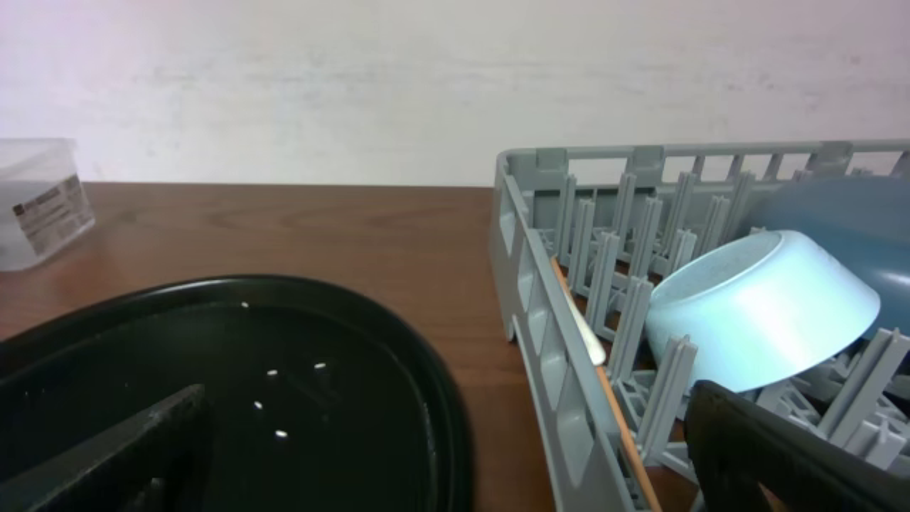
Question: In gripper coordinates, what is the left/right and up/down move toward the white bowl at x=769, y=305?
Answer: Right by 15.4 cm; down by 4.4 cm.

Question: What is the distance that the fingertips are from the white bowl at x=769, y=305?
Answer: 20.1 cm.

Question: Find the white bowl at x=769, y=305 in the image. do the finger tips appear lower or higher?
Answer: Lower.

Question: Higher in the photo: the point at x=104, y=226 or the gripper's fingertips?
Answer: The point at x=104, y=226.

